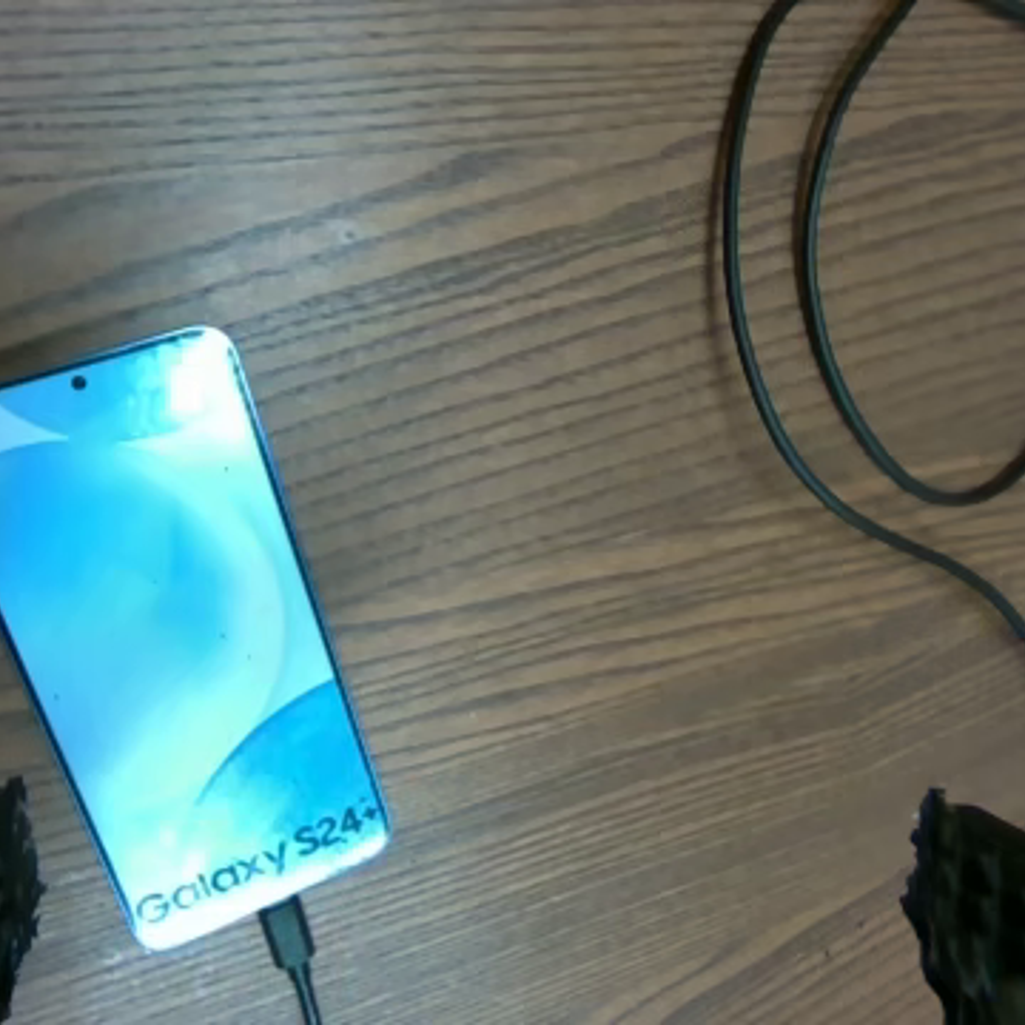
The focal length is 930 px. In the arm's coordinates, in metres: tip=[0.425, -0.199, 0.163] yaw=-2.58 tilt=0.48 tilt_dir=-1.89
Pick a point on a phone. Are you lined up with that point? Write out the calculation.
Phone: pixel (101, 459)
Spot straight below the gripper: (247, 551)
Error right in the image ≈ -0.034 m
Error up in the image ≈ 0.024 m
Image right, in the arm's axes = (cos(yaw), sin(yaw)) = (cos(-2.58), sin(-2.58)) = (-0.846, -0.533)
Image up, in the arm's axes = (-sin(yaw), cos(yaw)) = (0.533, -0.846)
Move = error right · image right + error up · image up = -0.034 · (-0.846, -0.533) + 0.024 · (0.533, -0.846) = (0.042, -0.002) m
New position = tip + move = (0.425, -0.199) + (0.042, -0.002) = (0.467, -0.201) m
Distance to move = √(0.042² + (-0.002)²) = 0.042 m
Lined up (within 0.02 m)? 0.042 ≥ 0.02, so no
